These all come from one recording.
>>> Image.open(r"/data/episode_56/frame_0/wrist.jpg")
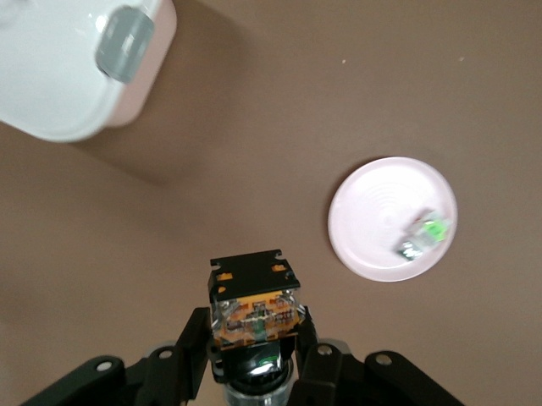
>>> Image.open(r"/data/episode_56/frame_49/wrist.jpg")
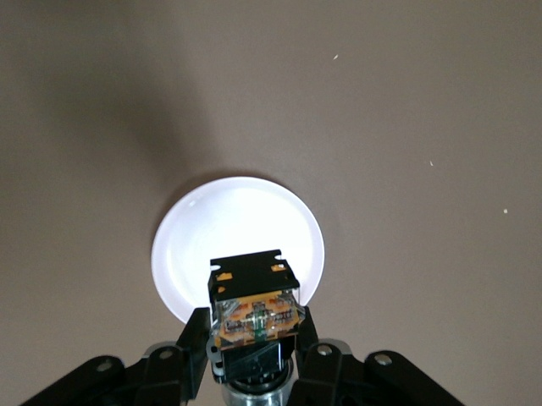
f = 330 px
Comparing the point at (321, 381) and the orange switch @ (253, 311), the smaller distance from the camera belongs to the point at (321, 381).
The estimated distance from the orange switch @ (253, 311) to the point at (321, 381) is 4.1 cm.
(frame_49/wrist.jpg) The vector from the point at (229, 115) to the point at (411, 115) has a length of 20.3 cm.
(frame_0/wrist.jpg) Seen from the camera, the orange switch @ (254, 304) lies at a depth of 12.5 cm.
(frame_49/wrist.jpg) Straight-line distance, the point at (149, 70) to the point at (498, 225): 45.1 cm.
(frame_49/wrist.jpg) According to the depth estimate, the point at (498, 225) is 41.8 cm from the camera.
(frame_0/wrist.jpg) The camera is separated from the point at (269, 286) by 12.7 cm.
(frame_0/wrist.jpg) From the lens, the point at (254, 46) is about 45.4 cm away.
